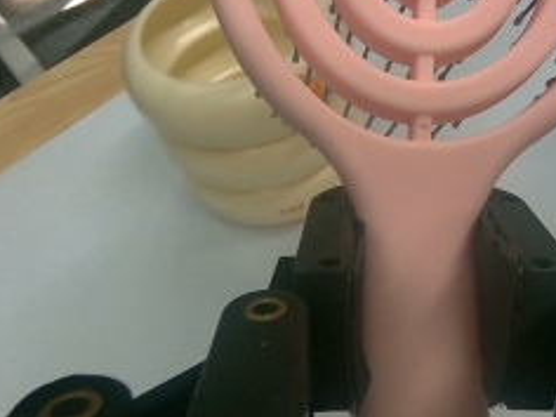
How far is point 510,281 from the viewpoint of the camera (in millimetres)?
72

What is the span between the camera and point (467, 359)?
0.084 meters

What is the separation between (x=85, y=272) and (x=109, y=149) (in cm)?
8.5

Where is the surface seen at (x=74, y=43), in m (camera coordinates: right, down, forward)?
(-0.548, -0.453, 1.517)

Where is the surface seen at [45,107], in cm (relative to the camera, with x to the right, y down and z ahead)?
(-16.5, -7.4, 40.5)

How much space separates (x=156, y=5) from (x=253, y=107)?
0.078 metres

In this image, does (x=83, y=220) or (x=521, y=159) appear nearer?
(x=521, y=159)

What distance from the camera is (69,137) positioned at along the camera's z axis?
355 mm

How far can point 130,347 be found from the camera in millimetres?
263

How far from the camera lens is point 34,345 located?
27.7 cm

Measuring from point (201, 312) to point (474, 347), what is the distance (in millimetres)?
195

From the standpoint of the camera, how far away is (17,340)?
281 mm

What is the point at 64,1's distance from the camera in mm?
1640

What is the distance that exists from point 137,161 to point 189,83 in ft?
0.432

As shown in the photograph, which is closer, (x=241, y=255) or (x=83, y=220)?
(x=241, y=255)

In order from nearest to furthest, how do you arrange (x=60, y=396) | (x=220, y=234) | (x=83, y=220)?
(x=60, y=396) < (x=220, y=234) < (x=83, y=220)

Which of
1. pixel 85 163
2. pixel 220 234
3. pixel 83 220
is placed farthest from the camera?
pixel 85 163

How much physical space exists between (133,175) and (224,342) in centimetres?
27.0

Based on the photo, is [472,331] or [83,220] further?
[83,220]

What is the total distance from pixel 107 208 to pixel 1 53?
1408mm

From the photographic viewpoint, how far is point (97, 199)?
32.1 centimetres

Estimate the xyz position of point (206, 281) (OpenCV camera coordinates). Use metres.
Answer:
(-0.035, 0.038, 0.273)

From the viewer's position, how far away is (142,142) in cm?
33.9
